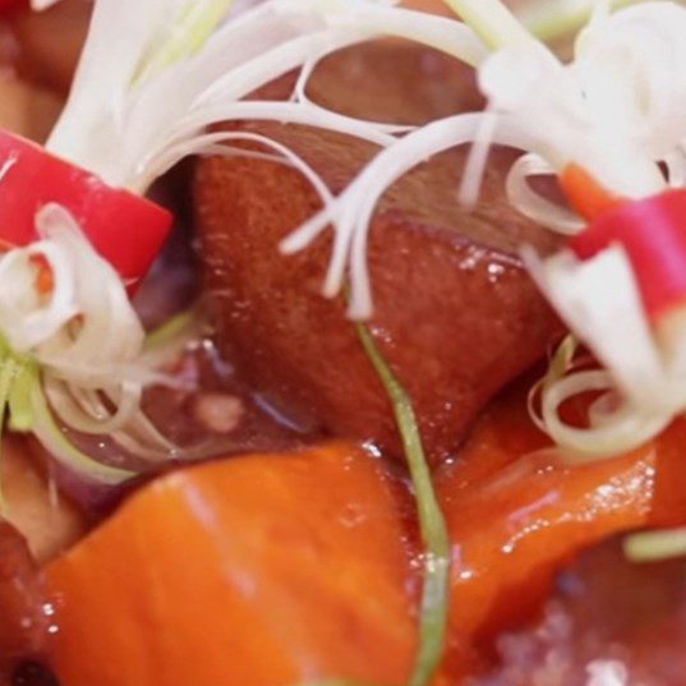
How far into the scene is the braised beef chunk seen at (x=410, y=266), counting from the camera?
A) 16.3 cm
B) 49.5 cm
C) 86.2 cm
D) 28.4 cm

A

Can you tell how far the orange carrot piece seen at (x=542, y=516) is from the camera?
A) 25.4 cm
B) 39.9 cm
C) 62.7 cm
D) 16.2 cm

D

What is the distance between the camera and the surface at (x=91, y=104)?
A) 16.7 cm
B) 35.3 cm
C) 74.8 cm

A

The orange carrot piece seen at (x=542, y=516) to the braised beef chunk seen at (x=410, y=266), how far? Use cm.

2.0 cm

How far is the surface at (x=578, y=304) from me, looking through this camera?
A) 7.2 cm
B) 14.7 cm

B

How far is the surface at (x=244, y=207) away from the surface at (x=91, y=104)?
A) 2.6 cm
B) 1.3 cm

B

How far is it from the surface at (x=317, y=339) over to the surface at (x=578, y=304)?
A) 2.7 cm
B) 0.9 cm
C) 1.5 cm

A

